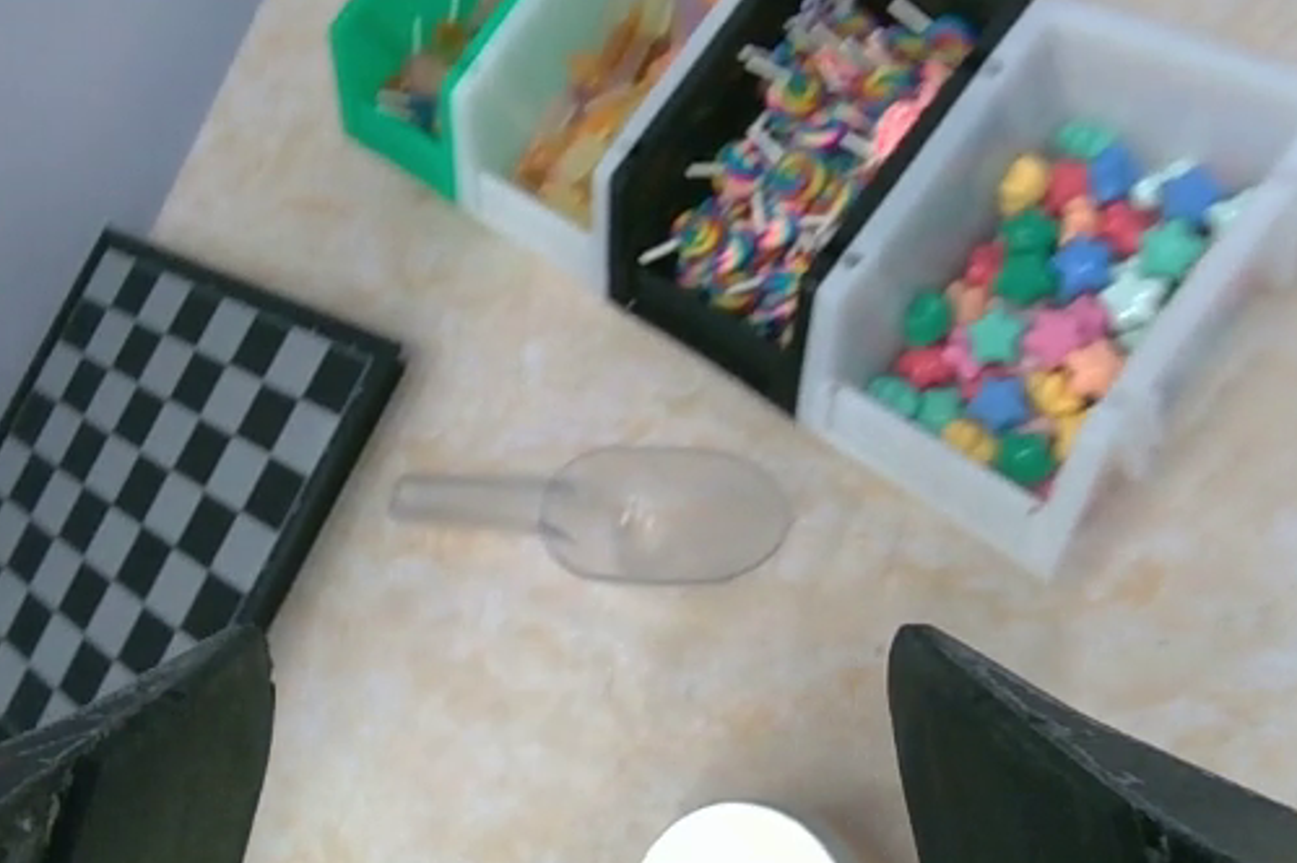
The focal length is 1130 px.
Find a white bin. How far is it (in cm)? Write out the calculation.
Location: (1202, 102)
Edges: (905, 484), (1229, 48)
Apparent span = √((1229 − 905)² + (484 − 48)²) = 543 px
Physical span ≈ 18.5 cm
Distance from the camera = focal length × physical span ÷ apparent span = 1130 × 18.5 ÷ 543 = 38.5 cm
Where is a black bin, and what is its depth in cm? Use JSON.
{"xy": [710, 110], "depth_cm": 50.2}
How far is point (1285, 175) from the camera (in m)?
0.36
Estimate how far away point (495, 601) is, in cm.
54.8
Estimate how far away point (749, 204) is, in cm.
51.3
